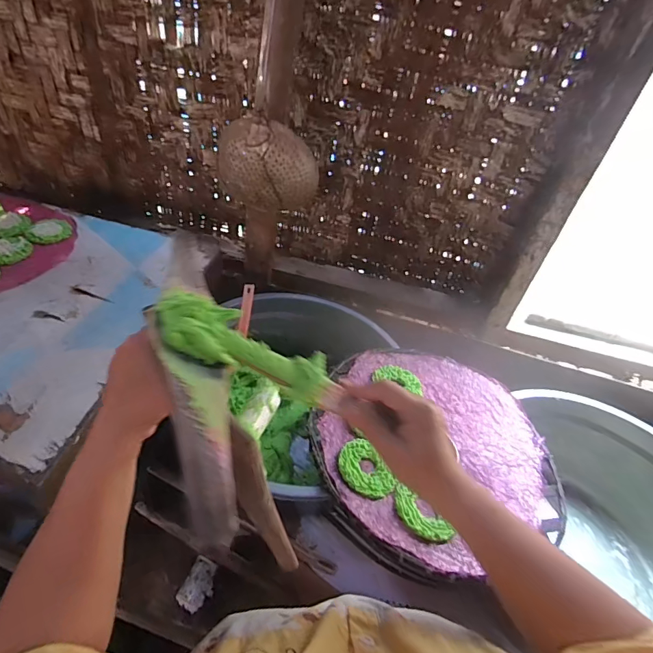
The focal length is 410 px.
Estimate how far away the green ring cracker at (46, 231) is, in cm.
80.8
